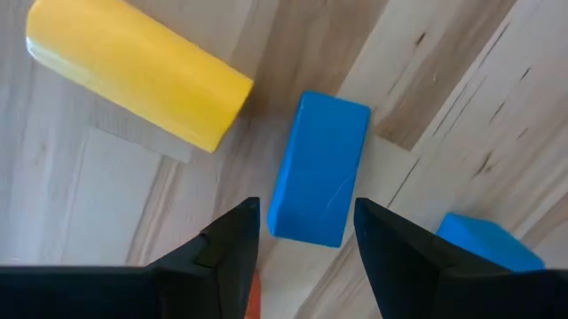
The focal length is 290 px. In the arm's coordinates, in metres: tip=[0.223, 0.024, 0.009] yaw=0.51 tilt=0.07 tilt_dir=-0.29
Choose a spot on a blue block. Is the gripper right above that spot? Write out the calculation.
Blue block: pixel (308, 211)
Going straight down, the gripper lands at: (311, 208)
Gap right in the image ~ -0.002 m
Gap up in the image ~ -0.001 m
Image right, in the arm's axes = (cos(yaw), sin(yaw)) = (cos(0.51), sin(0.51)) = (0.873, 0.488)
Image up, in the arm's axes = (-sin(yaw), cos(yaw)) = (-0.488, 0.873)
Move = gap right * image right + gap up * image up = -0.002 * (0.873, 0.488) + (-0.001) * (-0.488, 0.873) = (-0.001, -0.002) m
Target = tip + move = (0.223, 0.024) + (-0.001, -0.002) = (0.222, 0.022) m
Length of the move = sqrt((-0.001)**2 + (-0.002)**2) = 0.002 m
Lined up (within 0.02 m)? 0.002 < 0.02, so yes
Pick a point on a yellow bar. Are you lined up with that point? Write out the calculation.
Yellow bar: pixel (95, 40)
Going straight down, the gripper lands at: (311, 208)
Gap right in the image ~ -0.066 m
Gap up in the image ~ 0.061 m
Image right, in the arm's axes = (cos(yaw), sin(yaw)) = (cos(0.51), sin(0.51)) = (0.873, 0.488)
Image up, in the arm's axes = (-sin(yaw), cos(yaw)) = (-0.488, 0.873)
Move = gap right * image right + gap up * image up = -0.066 * (0.873, 0.488) + 0.061 * (-0.488, 0.873) = (-0.087, 0.021) m
Target = tip + move = (0.223, 0.024) + (-0.087, 0.021) = (0.136, 0.045) m
Length of the move = sqrt((-0.087)**2 + 0.021**2) = 0.089 m
Lined up (within 0.02 m)? 0.089 >= 0.02, so no
